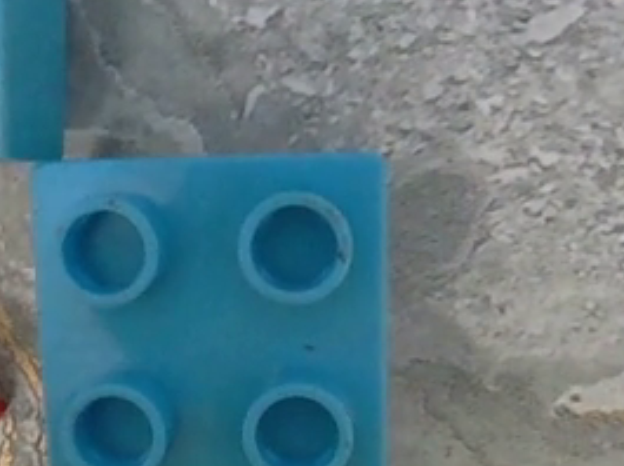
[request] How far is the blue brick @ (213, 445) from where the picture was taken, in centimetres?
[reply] Approximately 7.9 centimetres.
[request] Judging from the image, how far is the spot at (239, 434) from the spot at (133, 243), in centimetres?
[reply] roughly 1.9 centimetres
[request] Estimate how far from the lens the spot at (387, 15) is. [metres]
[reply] Close to 0.098 metres.
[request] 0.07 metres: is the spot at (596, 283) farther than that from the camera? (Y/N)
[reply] Y
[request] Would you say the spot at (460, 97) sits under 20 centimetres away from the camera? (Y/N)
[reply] Y
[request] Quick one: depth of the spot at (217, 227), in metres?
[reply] 0.077 metres from the camera.
